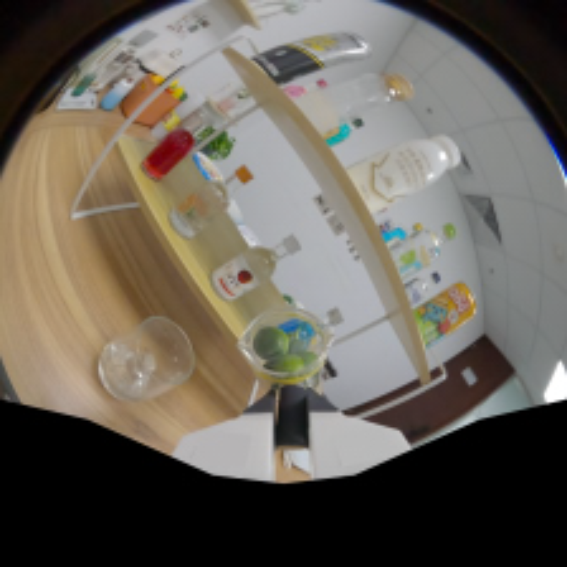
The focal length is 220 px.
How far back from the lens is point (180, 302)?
The camera is separated from point (180, 302) by 38.7 cm.

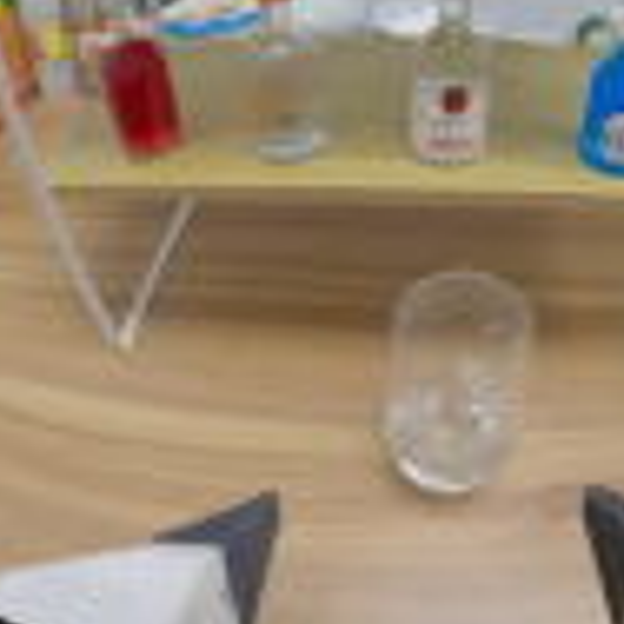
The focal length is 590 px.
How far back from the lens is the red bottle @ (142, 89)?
The camera is separated from the red bottle @ (142, 89) by 28.6 cm.

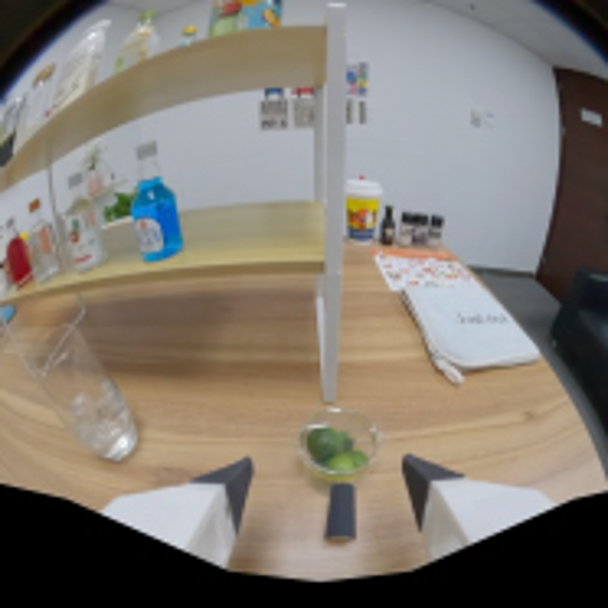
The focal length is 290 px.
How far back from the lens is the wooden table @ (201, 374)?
The camera is separated from the wooden table @ (201, 374) by 32.1 cm.

